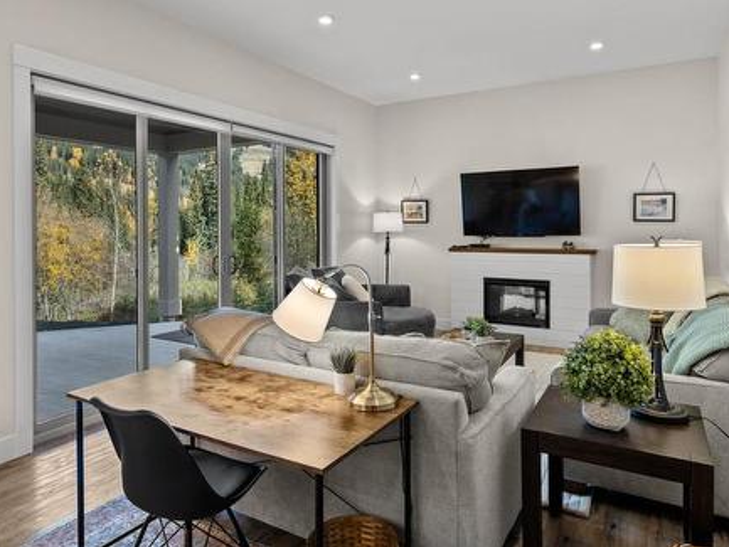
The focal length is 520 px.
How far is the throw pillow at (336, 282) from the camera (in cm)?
421.5
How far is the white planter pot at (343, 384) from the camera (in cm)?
185.6
